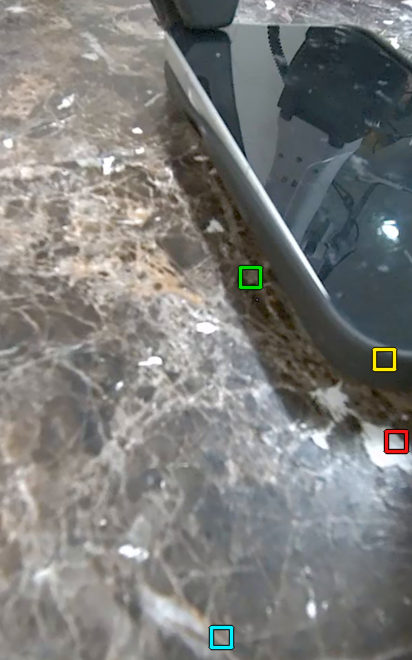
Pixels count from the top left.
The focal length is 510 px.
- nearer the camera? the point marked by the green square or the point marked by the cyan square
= point marked by the cyan square
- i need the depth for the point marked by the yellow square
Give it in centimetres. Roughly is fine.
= 9
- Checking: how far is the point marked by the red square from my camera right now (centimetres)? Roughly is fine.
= 9
